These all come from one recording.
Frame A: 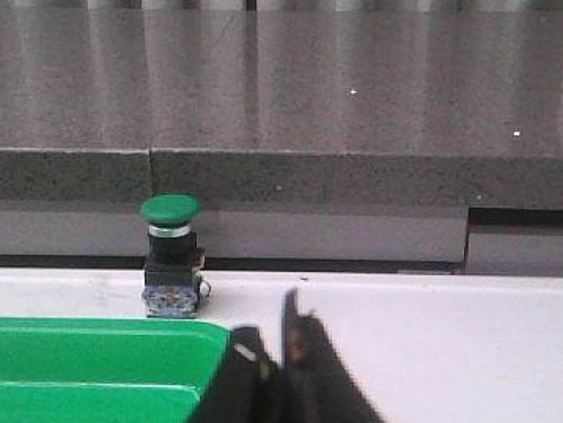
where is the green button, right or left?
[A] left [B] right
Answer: A
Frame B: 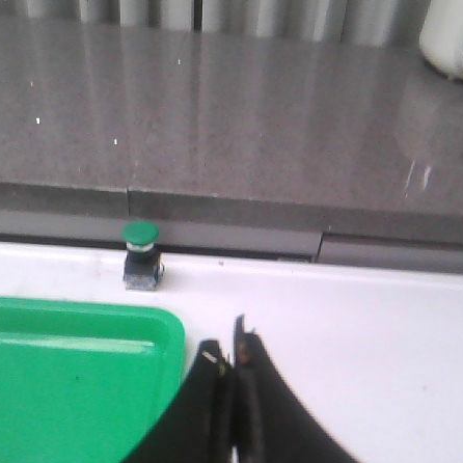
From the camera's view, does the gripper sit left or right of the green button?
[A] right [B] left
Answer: A
